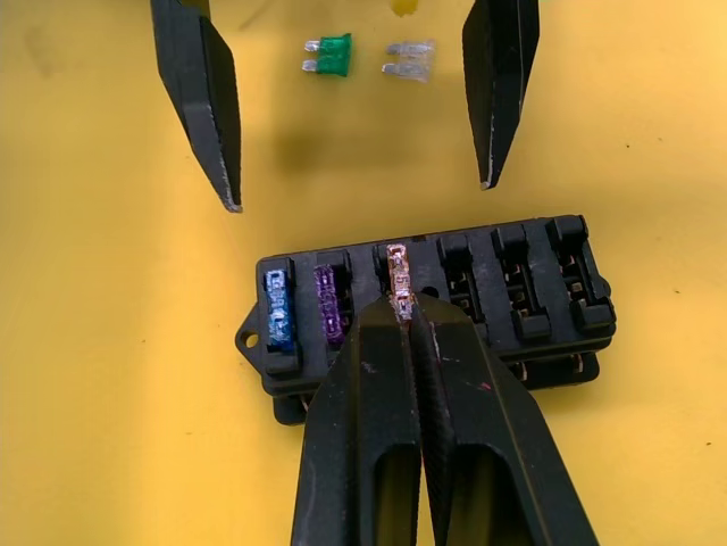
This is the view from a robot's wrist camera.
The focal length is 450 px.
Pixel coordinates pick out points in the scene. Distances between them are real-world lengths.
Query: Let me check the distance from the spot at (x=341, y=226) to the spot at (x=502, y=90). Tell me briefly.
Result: Just about 6.4 cm.
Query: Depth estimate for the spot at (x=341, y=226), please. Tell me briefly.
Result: Approximately 14.8 cm.
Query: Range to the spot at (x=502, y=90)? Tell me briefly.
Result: The camera is 11.9 cm from the spot at (x=502, y=90).
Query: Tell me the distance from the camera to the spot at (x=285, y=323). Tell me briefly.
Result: 10.7 cm or so.
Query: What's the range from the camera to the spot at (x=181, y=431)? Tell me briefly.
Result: Approximately 12.7 cm.
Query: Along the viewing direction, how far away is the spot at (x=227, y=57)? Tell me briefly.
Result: The spot at (x=227, y=57) sits about 12.4 cm away.
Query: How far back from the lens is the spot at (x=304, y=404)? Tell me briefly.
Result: Maybe 11.9 cm.
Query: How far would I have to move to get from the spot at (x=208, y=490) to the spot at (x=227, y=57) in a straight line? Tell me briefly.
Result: Roughly 12.1 cm in a straight line.
